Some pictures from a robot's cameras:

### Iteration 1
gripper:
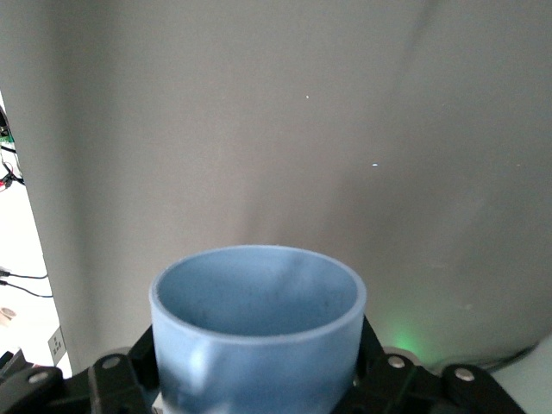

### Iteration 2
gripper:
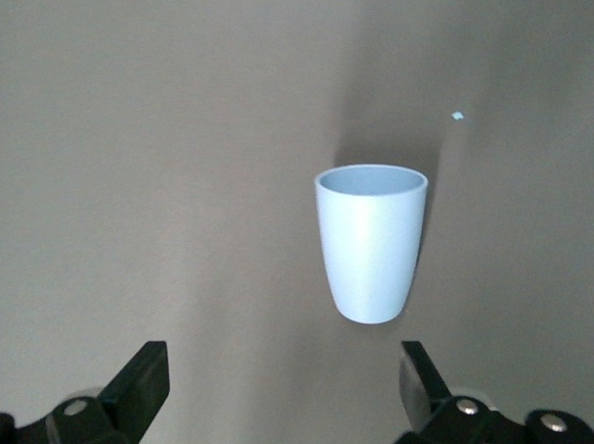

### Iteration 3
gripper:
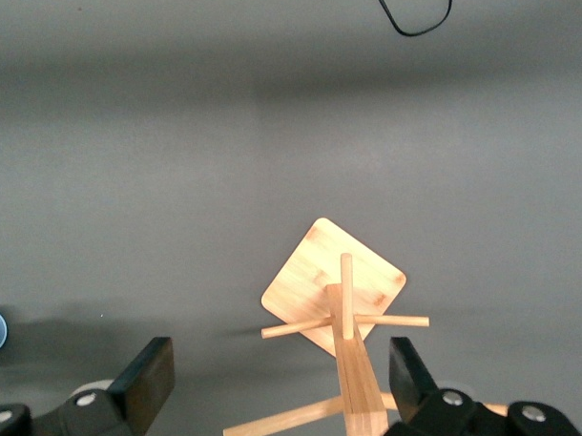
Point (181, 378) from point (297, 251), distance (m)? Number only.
0.270
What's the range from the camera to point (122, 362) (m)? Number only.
0.575
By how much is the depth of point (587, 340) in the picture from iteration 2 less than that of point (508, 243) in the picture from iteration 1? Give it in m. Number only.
0.268
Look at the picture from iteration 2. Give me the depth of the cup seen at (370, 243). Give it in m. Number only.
0.280
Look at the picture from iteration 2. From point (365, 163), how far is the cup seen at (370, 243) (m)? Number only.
0.070
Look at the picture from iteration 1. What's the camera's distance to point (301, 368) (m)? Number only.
0.091
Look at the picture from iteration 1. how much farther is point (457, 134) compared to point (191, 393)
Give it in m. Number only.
0.410
